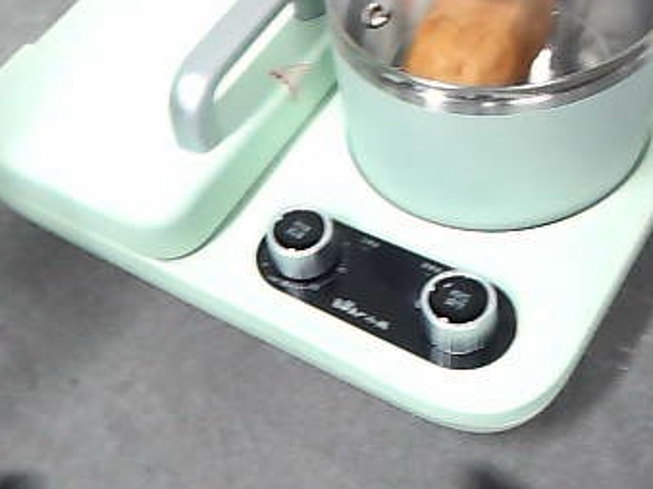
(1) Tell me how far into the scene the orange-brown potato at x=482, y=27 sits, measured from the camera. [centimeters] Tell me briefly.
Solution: The depth of the orange-brown potato at x=482, y=27 is 40 cm.
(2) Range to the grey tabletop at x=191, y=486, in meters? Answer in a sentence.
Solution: The grey tabletop at x=191, y=486 has a depth from the camera of 0.43 m.
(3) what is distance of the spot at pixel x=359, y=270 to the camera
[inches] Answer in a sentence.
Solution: Relative to the camera, the spot at pixel x=359, y=270 sits at a depth of 17 in.
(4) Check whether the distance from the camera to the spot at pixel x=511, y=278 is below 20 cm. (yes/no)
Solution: no
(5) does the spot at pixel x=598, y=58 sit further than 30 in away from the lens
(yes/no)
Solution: no
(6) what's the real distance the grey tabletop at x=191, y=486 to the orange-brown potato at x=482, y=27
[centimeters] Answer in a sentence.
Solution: The orange-brown potato at x=482, y=27 lies at a distance from the grey tabletop at x=191, y=486 of about 26 cm.
